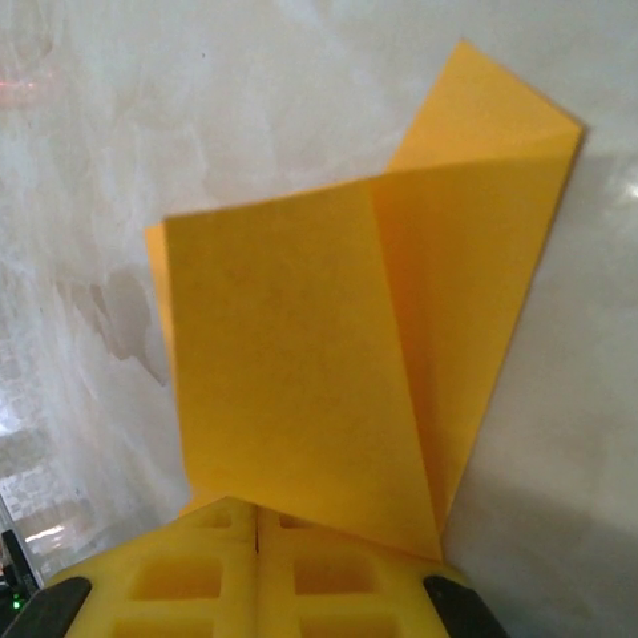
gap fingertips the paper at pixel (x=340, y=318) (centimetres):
5
